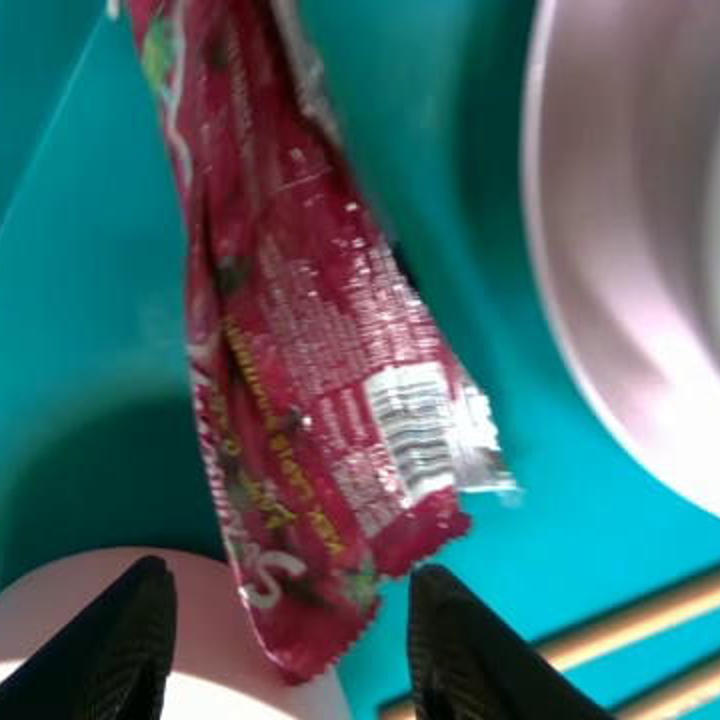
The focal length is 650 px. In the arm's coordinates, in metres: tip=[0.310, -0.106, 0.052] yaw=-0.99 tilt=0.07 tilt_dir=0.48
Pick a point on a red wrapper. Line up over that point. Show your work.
Red wrapper: pixel (325, 369)
Going straight down, the gripper lands at: (288, 486)
Error right in the image: about 0.007 m
Error up in the image: about 0.021 m
Image right, in the arm's axes = (cos(yaw), sin(yaw)) = (cos(-0.99), sin(-0.99)) = (0.549, -0.836)
Image up, in the arm's axes = (-sin(yaw), cos(yaw)) = (0.836, 0.549)
Move = error right * image right + error up * image up = 0.007 * (0.549, -0.836) + 0.021 * (0.836, 0.549) = (0.021, 0.006) m
Target = tip + move = (0.310, -0.106) + (0.021, 0.006) = (0.331, -0.100) m
Length of the move = sqrt(0.021^2 + 0.006^2) = 0.022 m
Lined up already (within 0.02 m)? 0.022 >= 0.02, so no
